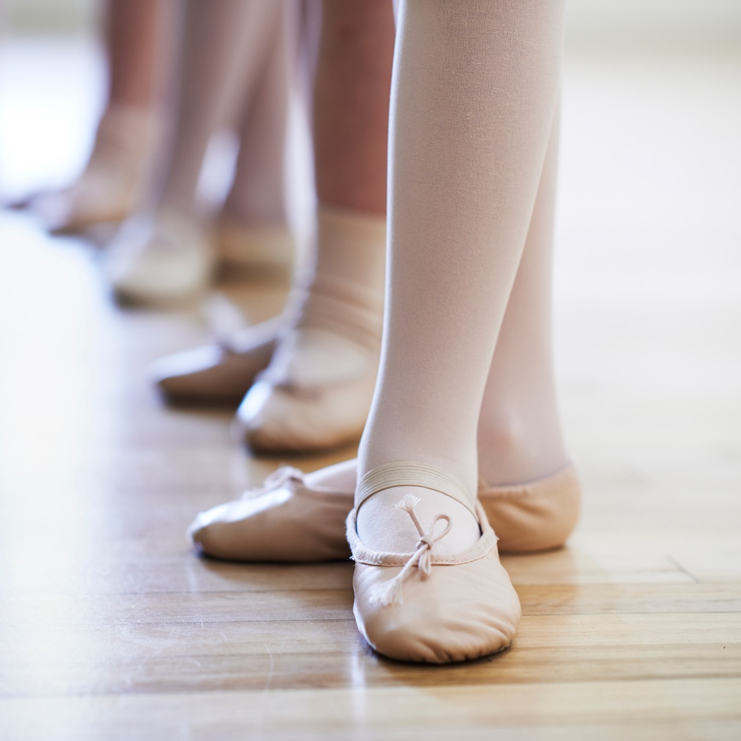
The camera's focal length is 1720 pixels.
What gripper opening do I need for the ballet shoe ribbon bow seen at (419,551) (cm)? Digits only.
2.7
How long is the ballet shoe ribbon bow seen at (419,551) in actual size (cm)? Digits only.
4.5
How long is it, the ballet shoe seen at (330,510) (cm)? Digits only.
18.2
